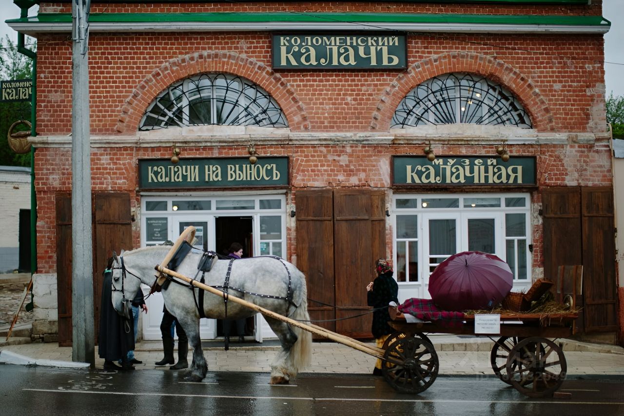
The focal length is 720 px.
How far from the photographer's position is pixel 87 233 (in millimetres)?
10977

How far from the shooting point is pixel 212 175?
13.3 metres

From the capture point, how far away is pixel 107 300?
35.1ft

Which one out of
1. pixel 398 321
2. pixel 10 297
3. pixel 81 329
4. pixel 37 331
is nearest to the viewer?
pixel 398 321

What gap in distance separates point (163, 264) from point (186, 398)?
1.91m

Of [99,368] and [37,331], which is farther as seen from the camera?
[37,331]

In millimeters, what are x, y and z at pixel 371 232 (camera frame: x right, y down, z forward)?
(1109, 462, 13305)

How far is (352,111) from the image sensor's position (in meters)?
13.5

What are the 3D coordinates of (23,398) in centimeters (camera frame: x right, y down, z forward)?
(-332, 219, 823)

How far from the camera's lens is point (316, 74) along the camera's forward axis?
44.4 ft

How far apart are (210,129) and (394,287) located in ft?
16.9

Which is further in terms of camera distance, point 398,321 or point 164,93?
point 164,93

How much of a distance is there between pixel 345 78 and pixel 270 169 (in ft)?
7.34

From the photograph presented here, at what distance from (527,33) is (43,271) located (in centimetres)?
1020

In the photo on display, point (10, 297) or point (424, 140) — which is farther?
point (10, 297)

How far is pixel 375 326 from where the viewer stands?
10.3 meters

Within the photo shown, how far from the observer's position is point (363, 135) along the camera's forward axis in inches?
528

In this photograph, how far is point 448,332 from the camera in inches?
345

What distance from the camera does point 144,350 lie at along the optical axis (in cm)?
1269

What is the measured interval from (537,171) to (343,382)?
6249mm

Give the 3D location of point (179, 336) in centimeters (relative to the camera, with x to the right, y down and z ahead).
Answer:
(-202, 195, 1090)

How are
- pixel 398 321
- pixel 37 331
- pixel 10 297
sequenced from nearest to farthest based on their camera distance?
pixel 398 321, pixel 37 331, pixel 10 297

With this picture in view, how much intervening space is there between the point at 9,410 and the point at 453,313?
16.7 ft
